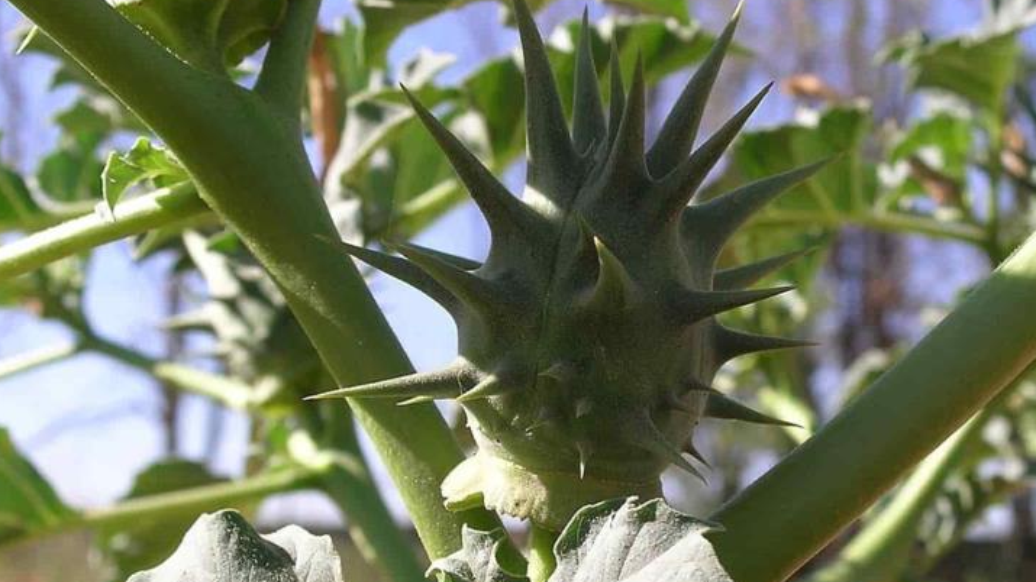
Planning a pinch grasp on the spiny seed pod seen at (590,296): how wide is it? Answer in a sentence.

That'd be about 0.055 meters.

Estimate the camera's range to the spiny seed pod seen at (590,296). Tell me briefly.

0.241 meters or so.

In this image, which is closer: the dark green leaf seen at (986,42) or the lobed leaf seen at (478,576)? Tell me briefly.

Closer: the lobed leaf

